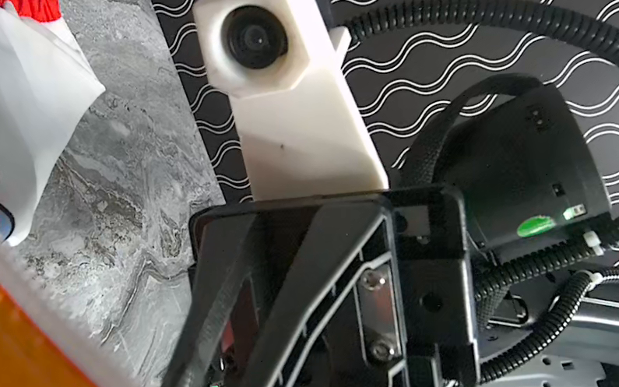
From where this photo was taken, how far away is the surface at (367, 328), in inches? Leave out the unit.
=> 6.9
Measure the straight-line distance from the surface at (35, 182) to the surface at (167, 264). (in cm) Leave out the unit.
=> 23.0
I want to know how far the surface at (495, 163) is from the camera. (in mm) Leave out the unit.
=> 237
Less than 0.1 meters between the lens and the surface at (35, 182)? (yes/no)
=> no
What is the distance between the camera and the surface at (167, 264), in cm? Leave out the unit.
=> 51.9
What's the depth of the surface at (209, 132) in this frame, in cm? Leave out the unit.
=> 74.3
